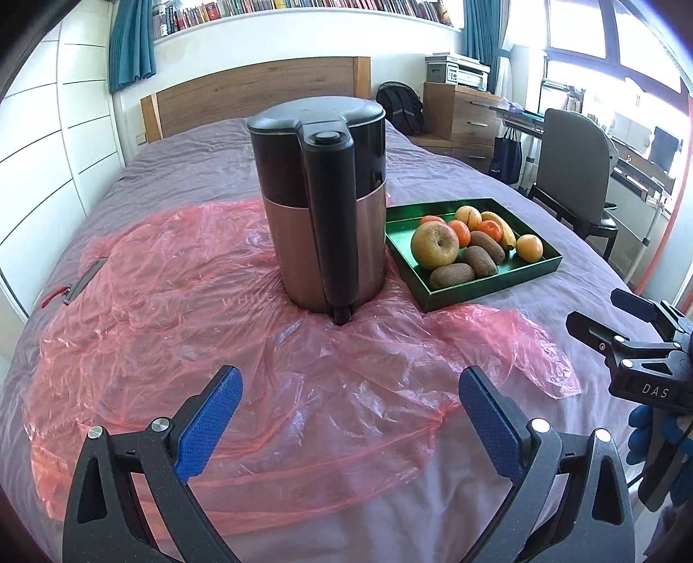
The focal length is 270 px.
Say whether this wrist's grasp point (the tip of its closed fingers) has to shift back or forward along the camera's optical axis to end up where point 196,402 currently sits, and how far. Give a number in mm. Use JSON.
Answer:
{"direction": "back", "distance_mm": 54}

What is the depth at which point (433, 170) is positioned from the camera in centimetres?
71.5

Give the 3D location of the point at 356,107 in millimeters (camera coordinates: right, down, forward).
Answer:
(8, -161, 191)

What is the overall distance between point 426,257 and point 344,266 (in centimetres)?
17.9

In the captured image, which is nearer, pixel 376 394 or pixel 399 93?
pixel 376 394

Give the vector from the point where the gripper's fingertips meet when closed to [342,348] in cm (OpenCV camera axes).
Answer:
(-0.5, 2.3, 14.1)

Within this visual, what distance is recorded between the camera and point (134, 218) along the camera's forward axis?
0.559m

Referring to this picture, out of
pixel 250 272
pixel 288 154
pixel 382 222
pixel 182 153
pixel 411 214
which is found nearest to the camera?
pixel 288 154

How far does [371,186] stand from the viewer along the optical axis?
0.234m

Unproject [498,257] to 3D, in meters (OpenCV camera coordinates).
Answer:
(0.233, -0.055, 0.362)

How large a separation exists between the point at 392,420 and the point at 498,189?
69.3cm

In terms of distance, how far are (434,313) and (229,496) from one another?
0.288 metres

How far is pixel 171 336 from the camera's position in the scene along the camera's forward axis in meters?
0.286

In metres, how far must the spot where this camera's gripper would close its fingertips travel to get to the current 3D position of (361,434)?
0.117

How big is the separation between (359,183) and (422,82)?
2.061 metres

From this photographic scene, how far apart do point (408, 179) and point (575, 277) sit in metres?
0.463

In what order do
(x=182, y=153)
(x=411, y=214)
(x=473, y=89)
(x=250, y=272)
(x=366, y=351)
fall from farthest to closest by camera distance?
(x=473, y=89)
(x=182, y=153)
(x=411, y=214)
(x=250, y=272)
(x=366, y=351)

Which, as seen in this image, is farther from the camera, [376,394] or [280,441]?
[376,394]

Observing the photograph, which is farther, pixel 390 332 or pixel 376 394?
pixel 390 332

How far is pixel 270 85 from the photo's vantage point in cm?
126.4

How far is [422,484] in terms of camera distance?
17.6 cm

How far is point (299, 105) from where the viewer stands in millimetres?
206

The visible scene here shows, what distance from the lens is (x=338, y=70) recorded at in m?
1.305

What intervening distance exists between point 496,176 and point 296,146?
5.992 ft

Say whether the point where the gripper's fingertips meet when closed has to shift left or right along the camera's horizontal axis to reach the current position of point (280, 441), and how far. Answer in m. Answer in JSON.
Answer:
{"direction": "left", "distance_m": 0.059}

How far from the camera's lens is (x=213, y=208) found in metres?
0.483

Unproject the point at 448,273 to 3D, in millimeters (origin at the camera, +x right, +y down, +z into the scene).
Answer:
(129, -24, 322)
